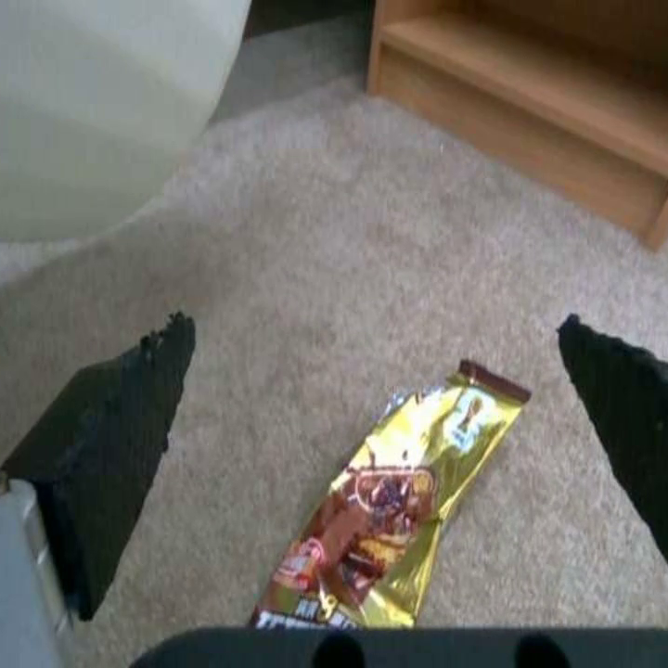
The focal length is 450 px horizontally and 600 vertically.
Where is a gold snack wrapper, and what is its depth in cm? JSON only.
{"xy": [398, 493], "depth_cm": 26.3}
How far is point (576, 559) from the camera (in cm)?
26.4
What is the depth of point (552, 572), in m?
0.258
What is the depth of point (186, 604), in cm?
22.5
